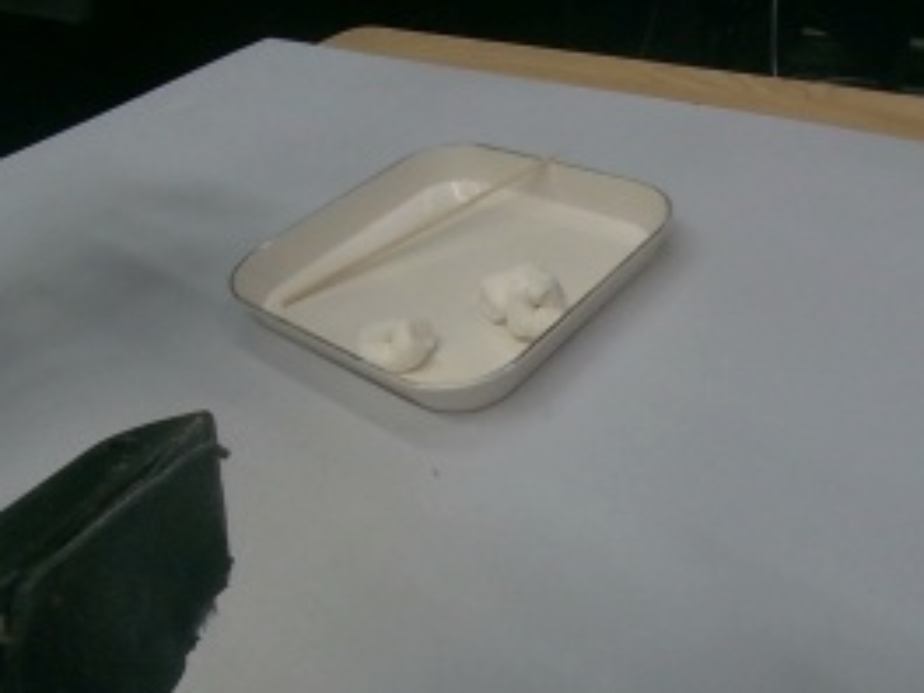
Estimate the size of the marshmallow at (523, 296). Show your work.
Actual span ≈ 2.5 cm
Edge pixels: (499, 321), (546, 274)
Apparent span = √((546 − 499)² + (321 − 274)²) = 66 px
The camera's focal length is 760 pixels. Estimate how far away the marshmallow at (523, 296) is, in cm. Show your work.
Depth = focal length × actual span / apparent span = 760 × 2.5 / 66 = 28.8 cm
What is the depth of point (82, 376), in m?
0.32
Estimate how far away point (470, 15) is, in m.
1.30
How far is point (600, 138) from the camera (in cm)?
41.2
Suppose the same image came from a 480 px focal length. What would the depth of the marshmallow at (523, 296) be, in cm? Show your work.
Depth = focal length × actual span / apparent span = 480 × 2.5 / 66 = 18.2 cm
